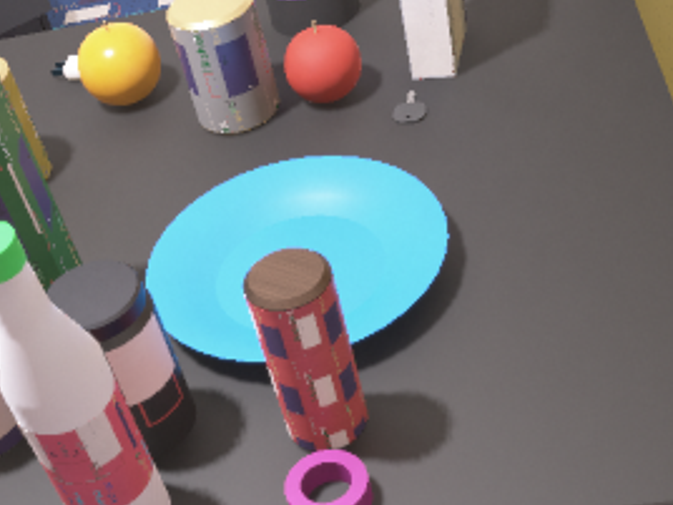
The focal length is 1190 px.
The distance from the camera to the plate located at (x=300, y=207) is 944 millimetres.
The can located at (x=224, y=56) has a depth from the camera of 998 millimetres.
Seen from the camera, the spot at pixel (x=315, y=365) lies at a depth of 702 millimetres.
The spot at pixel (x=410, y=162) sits 974 millimetres from the camera.
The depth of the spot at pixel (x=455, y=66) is 1054 millimetres.
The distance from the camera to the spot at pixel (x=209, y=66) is 1004 millimetres.
